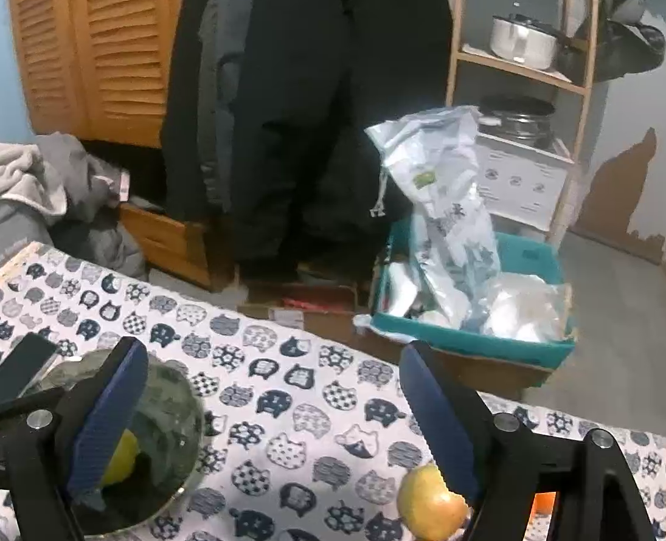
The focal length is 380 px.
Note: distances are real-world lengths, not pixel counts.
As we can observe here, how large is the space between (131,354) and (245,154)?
1.726ft

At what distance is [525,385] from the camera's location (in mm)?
580

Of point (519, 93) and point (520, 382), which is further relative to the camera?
point (519, 93)

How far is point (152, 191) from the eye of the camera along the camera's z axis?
100.9cm

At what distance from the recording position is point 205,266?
3.132 ft

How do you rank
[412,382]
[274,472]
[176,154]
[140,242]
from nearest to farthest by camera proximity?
1. [412,382]
2. [274,472]
3. [176,154]
4. [140,242]

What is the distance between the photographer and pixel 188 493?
1.006ft

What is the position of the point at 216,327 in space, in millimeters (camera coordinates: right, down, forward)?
(-151, 76, 475)

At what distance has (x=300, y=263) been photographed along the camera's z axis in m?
0.974

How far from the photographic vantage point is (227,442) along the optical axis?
1.168ft

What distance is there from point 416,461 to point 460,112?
0.521m

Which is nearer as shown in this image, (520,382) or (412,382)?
(412,382)

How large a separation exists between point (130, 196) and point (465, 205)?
0.922 m

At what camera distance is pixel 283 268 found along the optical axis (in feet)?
3.155

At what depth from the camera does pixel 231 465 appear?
331 millimetres

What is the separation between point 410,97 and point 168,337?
1.793ft

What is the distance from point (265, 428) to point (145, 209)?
82.8 cm

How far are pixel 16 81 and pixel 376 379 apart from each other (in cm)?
135.9

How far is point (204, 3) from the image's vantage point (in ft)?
1.665

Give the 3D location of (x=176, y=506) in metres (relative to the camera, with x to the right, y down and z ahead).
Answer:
(-0.142, 0.237, 0.294)

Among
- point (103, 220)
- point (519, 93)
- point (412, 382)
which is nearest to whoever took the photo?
point (412, 382)

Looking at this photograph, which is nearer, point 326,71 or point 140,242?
point 326,71

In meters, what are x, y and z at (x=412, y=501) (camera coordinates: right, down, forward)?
(0.083, 0.215, 0.300)
